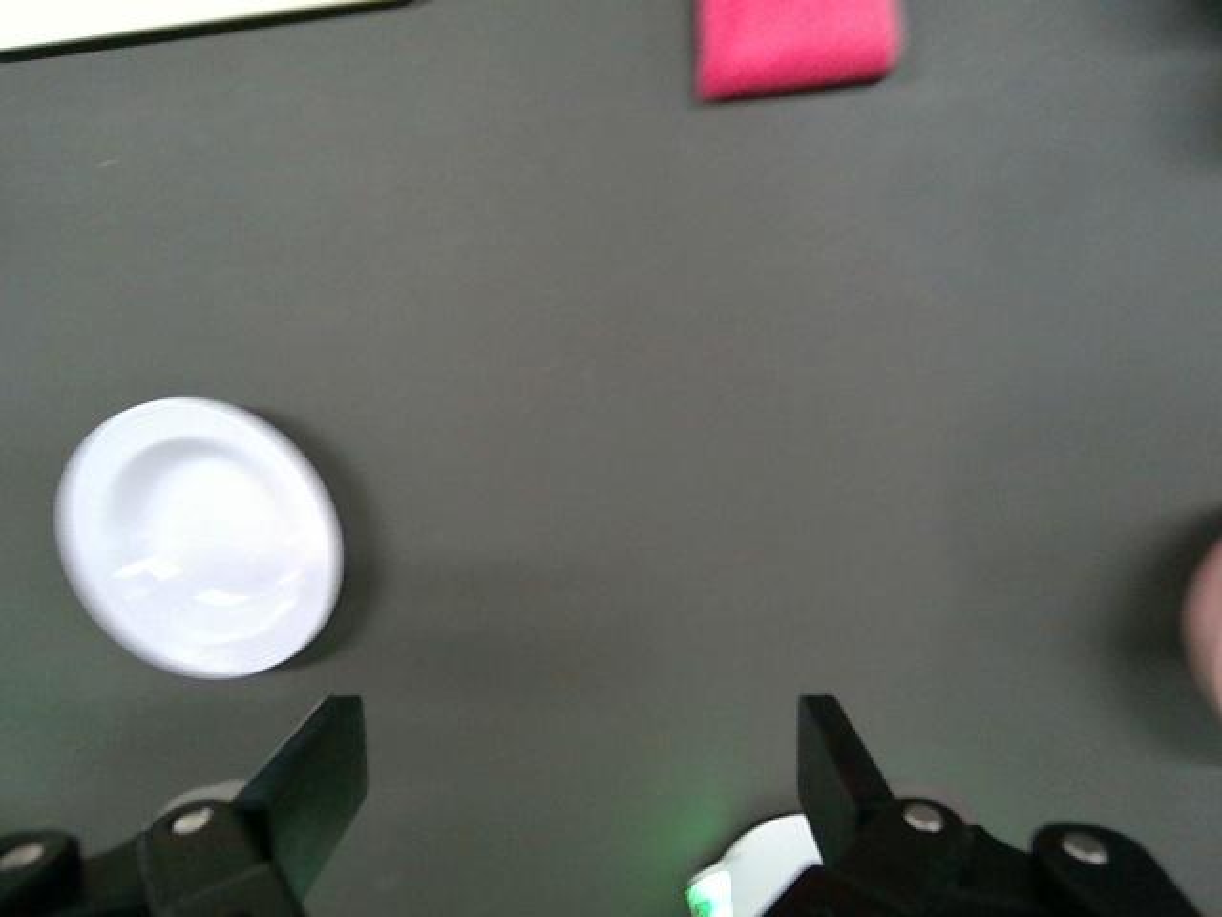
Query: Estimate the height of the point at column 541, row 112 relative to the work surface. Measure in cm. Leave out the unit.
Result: 0.0
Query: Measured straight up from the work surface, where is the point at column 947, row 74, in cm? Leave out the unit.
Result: 0.0
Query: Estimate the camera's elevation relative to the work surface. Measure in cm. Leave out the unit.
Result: 52.3
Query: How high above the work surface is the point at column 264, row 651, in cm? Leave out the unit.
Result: 3.0
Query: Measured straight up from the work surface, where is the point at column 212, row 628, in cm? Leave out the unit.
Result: 2.0
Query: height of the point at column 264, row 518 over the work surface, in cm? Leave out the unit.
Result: 1.6
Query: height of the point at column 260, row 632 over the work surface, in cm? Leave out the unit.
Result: 2.5
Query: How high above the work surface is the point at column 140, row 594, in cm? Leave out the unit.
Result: 2.4
